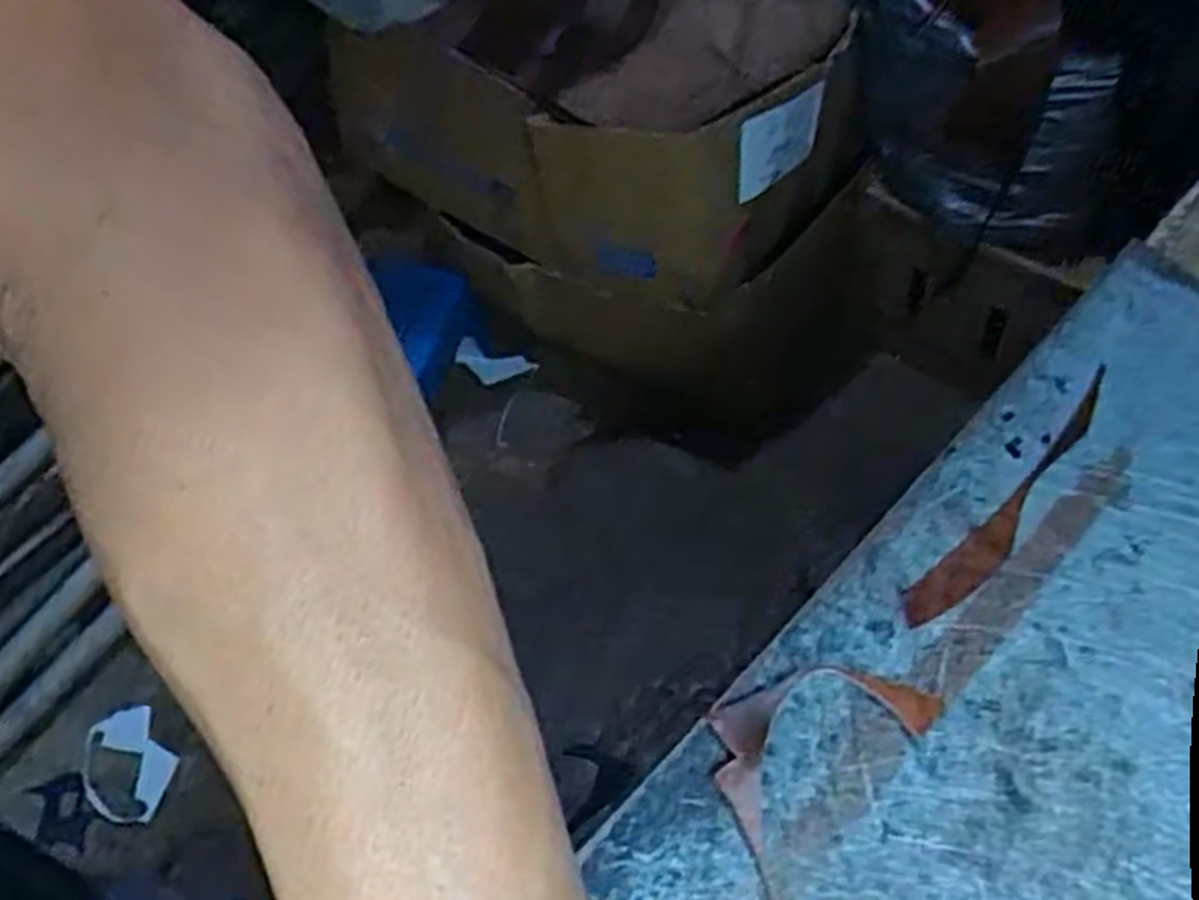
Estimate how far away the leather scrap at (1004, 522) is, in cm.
41.9
